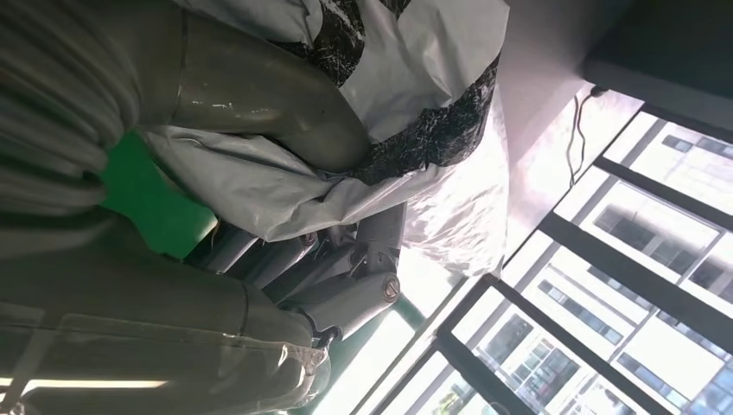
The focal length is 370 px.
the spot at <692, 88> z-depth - 31.5 centimetres.
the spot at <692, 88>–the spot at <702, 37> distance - 5.2 centimetres.
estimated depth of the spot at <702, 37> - 32.6 centimetres.
